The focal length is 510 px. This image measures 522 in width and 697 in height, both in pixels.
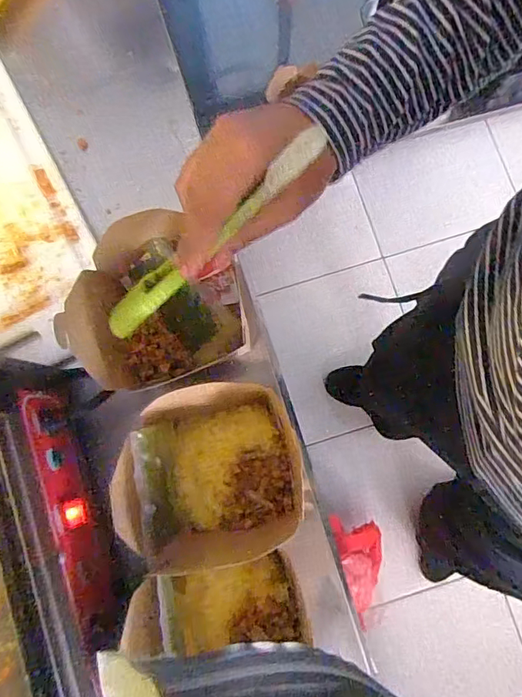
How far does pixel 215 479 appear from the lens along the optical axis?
416 mm

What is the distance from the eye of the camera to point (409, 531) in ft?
4.07

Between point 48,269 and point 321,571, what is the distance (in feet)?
1.21

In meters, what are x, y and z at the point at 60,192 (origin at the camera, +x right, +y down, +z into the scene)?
(-0.188, -0.146, 0.479)

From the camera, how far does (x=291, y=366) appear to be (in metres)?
1.35

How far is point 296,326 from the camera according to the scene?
4.476ft

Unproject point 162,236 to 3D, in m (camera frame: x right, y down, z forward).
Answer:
(-0.076, -0.086, 0.394)

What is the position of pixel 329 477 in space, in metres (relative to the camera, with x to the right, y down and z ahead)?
(0.172, 0.319, 1.278)

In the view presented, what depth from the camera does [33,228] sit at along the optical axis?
18.57 inches

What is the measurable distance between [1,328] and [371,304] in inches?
41.52

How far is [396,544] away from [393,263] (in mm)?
704

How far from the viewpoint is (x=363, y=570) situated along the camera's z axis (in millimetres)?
1069

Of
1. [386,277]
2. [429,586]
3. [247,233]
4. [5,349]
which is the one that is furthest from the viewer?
[386,277]

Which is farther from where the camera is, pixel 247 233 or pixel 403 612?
pixel 403 612

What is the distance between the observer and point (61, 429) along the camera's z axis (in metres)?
0.40

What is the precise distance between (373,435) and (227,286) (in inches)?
37.42

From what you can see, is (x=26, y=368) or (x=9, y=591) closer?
(x=9, y=591)

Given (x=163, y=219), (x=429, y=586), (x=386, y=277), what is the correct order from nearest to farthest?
(x=163, y=219)
(x=429, y=586)
(x=386, y=277)

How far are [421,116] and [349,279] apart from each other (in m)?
1.02

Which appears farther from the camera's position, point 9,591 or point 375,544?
point 375,544

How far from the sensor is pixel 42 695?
319 mm

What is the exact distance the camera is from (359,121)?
31.4 centimetres

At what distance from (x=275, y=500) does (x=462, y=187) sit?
1.11 metres
